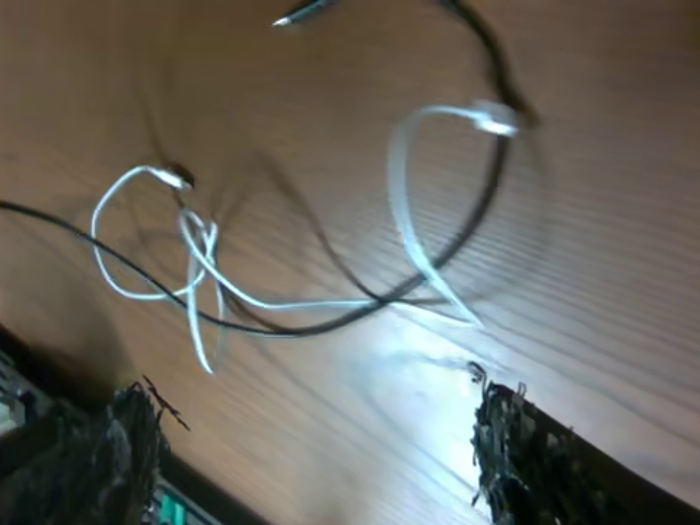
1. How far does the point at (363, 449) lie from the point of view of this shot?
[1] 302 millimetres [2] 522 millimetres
[1] 302 millimetres
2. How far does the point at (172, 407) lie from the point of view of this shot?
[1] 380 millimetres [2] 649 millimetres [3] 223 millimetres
[1] 380 millimetres
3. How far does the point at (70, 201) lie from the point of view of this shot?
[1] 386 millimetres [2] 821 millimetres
[1] 386 millimetres
